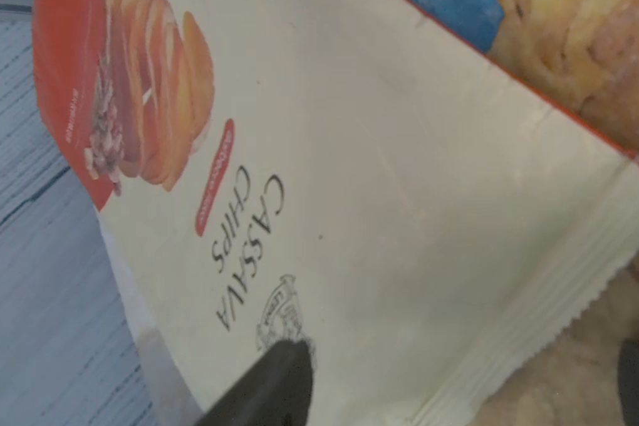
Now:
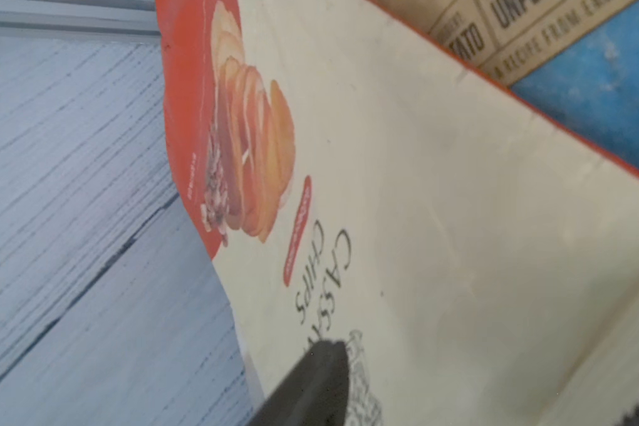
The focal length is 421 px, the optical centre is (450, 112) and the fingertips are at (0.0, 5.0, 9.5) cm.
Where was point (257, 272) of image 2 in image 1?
[160, 223]
